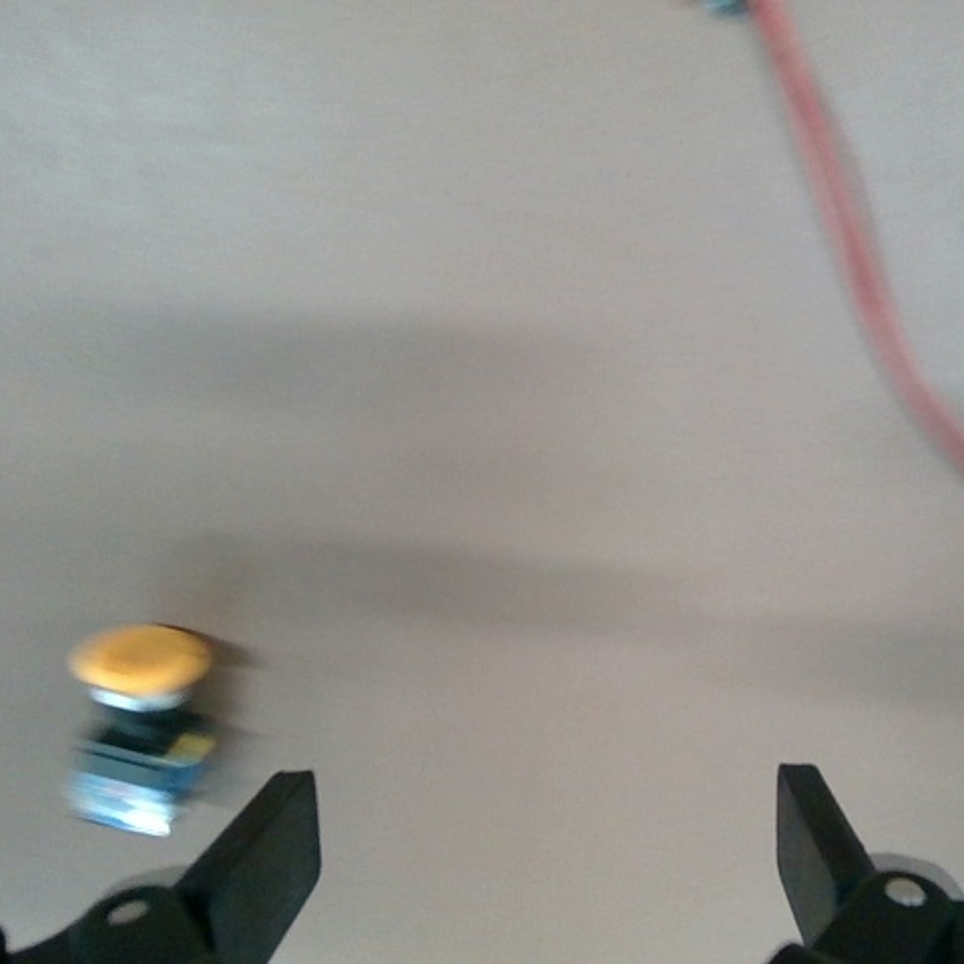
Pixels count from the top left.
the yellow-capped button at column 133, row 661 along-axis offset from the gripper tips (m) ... 0.126
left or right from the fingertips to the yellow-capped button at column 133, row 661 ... left
